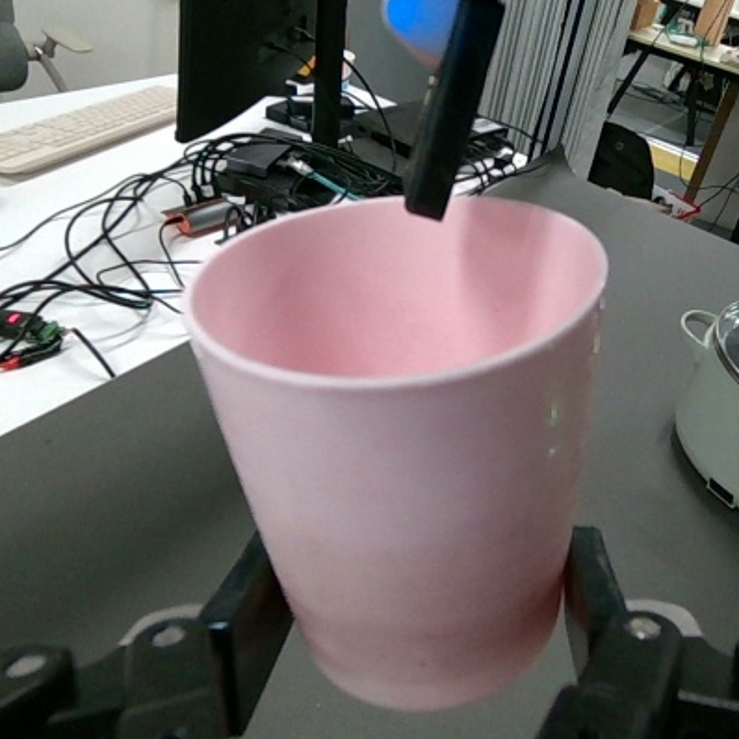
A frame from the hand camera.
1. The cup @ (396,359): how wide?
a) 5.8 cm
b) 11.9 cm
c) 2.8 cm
a
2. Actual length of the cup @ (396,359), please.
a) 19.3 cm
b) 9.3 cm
b
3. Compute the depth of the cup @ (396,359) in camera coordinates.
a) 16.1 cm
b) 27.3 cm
a
